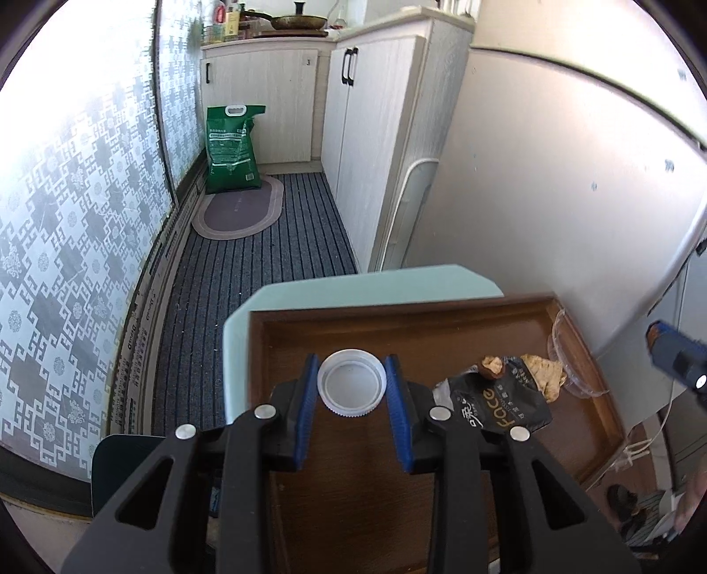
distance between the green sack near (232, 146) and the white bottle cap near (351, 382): 1.242 meters.
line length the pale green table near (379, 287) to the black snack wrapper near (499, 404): 0.136 meters.
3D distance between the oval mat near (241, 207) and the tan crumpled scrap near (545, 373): 1.153 meters.
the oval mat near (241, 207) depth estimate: 1.041 meters.
